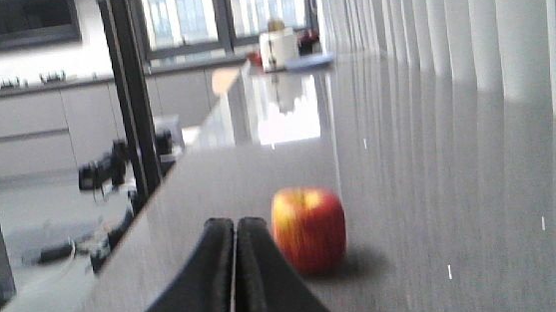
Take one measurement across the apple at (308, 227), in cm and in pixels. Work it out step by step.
Physical span: about 7.8 cm
Edges: (306, 188), (311, 274)
Apparent span = sqrt((311 - 306)^2 + (274 - 188)^2) = 86 px
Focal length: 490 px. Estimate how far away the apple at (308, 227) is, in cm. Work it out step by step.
Distance from the camera = focal length * physical span / apparent span = 490 * 7.8 / 86 = 44.4 cm
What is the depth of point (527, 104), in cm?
93.6
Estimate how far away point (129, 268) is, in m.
0.510
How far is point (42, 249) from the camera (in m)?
2.933
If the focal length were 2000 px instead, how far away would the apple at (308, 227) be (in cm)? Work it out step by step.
Distance from the camera = focal length * physical span / apparent span = 2000 * 7.8 / 86 = 181.4 cm
